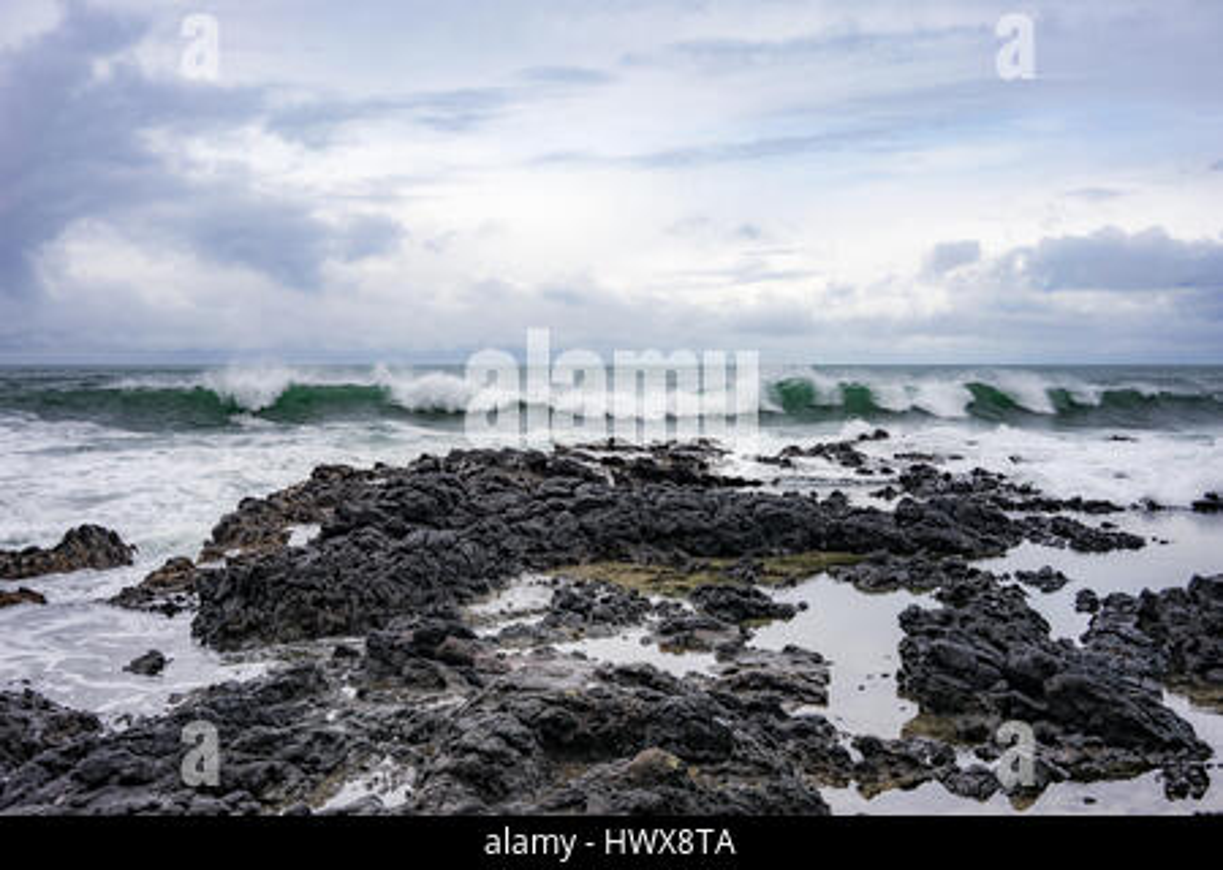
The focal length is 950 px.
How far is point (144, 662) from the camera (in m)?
8.180
